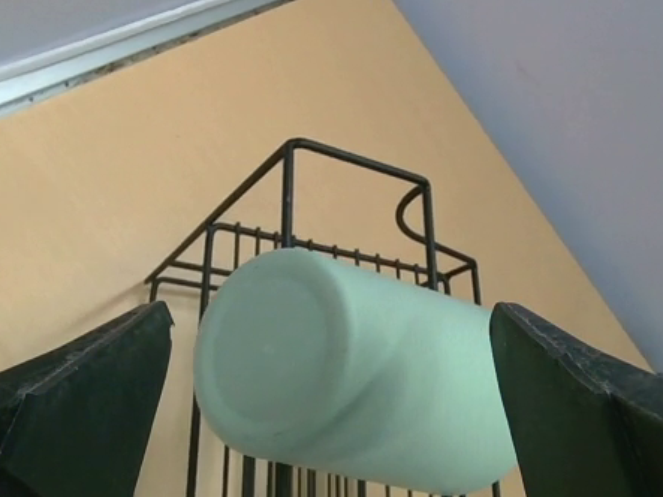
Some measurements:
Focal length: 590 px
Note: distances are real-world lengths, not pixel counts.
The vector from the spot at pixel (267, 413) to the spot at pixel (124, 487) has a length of 51 mm.
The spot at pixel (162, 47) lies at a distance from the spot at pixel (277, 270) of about 449 mm.
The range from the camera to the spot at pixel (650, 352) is 834 mm.
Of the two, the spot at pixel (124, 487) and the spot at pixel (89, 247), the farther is the spot at pixel (89, 247).
